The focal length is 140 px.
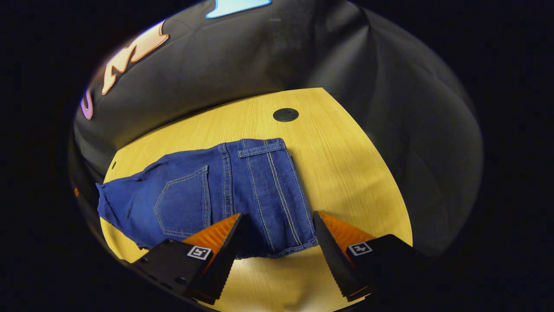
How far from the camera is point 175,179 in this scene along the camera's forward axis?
19.0cm

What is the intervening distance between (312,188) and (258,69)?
1.164 feet

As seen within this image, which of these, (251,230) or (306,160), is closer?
(251,230)

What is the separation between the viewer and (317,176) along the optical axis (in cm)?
18.2

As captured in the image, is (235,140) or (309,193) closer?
(309,193)

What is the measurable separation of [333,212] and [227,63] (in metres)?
0.42

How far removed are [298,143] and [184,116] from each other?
0.40 m

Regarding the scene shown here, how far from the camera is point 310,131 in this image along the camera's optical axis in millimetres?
240

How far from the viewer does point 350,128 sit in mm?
233

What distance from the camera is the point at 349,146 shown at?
0.21 m

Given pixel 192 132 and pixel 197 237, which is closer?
pixel 197 237

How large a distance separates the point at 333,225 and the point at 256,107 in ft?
1.06

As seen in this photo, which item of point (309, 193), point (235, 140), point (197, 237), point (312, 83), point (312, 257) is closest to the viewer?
point (197, 237)

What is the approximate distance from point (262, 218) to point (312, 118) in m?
0.23

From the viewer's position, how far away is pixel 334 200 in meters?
0.16

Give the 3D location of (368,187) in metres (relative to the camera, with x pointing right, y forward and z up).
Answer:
(0.124, 0.156, -0.044)

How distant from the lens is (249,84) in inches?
13.16

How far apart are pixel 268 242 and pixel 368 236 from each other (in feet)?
0.32

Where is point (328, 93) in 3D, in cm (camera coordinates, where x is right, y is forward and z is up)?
(14.1, 33.1, 21.0)

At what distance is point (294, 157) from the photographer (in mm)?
210

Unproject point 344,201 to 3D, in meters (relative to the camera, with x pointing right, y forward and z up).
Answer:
(0.083, 0.153, -0.059)

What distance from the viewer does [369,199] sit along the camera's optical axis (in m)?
0.14

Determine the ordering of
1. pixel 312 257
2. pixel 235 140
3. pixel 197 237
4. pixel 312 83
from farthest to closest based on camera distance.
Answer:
pixel 312 83 > pixel 235 140 > pixel 312 257 > pixel 197 237
